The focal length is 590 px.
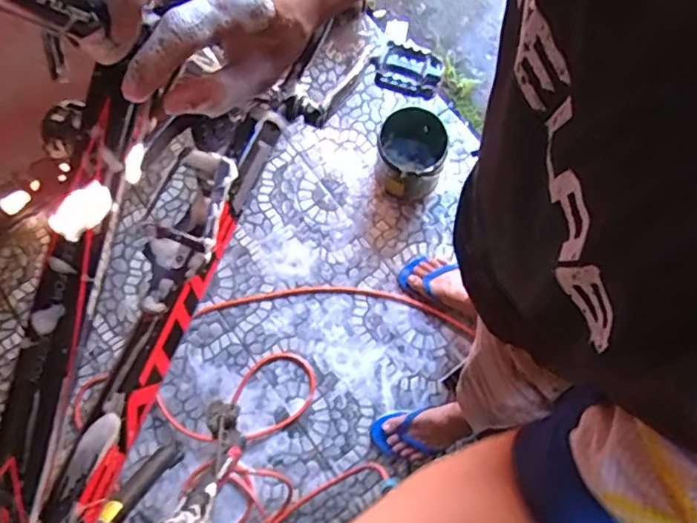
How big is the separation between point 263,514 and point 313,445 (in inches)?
7.47

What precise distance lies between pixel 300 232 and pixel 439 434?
60.6 centimetres

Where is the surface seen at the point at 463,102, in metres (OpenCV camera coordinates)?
(0.319, -0.441, 1.643)

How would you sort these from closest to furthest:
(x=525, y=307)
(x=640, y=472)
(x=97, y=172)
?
(x=640, y=472) → (x=97, y=172) → (x=525, y=307)

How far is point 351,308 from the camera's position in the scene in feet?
4.86

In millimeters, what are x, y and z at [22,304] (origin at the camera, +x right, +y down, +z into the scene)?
(-824, 108, 1501)

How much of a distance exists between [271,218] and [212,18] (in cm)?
123.1

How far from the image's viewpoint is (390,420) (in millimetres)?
1392

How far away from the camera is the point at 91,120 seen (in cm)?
37.9

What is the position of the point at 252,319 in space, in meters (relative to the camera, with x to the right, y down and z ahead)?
(-0.241, 0.144, 1.485)

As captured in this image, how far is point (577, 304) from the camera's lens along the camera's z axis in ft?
1.05

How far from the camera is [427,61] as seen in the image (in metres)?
0.86

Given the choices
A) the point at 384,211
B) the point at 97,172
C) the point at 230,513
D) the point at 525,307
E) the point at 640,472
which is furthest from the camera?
the point at 384,211

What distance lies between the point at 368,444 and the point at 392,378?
164mm

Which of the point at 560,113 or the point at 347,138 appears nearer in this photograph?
the point at 560,113

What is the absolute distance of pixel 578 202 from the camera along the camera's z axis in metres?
0.29

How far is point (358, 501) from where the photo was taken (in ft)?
4.51

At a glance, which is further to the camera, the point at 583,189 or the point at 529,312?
the point at 529,312

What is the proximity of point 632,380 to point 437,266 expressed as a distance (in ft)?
4.00

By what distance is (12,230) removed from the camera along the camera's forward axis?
1.53 meters

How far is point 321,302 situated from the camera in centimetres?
149.1

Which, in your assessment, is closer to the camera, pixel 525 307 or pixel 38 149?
pixel 525 307

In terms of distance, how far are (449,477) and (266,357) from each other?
110.1cm
